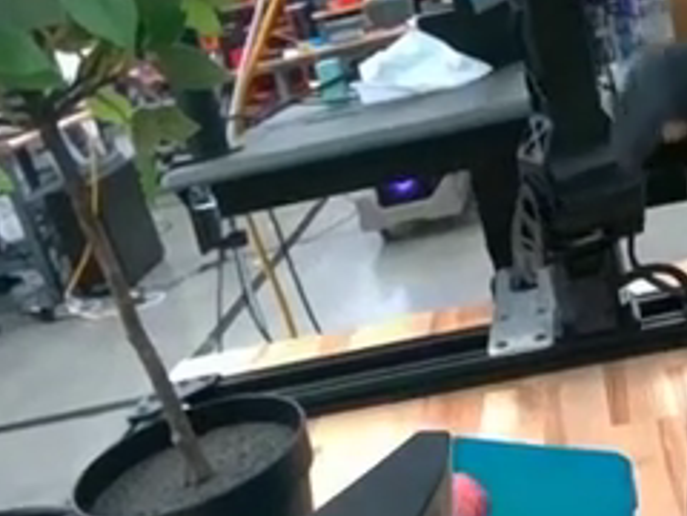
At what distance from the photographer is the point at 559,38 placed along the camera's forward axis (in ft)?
1.932

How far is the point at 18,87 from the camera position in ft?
1.362

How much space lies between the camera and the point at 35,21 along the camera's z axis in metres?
0.392

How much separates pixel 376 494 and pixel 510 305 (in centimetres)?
78.0

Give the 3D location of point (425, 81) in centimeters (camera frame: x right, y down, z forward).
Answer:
(12.1, -25.1, 134.3)

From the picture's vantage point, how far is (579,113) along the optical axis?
605 millimetres

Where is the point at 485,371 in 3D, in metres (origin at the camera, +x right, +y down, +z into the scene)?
(0.124, 0.098, 0.791)

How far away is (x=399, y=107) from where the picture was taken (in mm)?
1227

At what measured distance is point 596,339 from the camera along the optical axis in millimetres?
767

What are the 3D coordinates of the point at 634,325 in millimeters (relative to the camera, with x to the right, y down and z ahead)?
(246, 56, 755)

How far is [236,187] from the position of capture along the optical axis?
117.6 centimetres

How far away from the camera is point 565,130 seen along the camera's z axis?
0.610 metres

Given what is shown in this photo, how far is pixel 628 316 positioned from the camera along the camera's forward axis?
0.759 metres
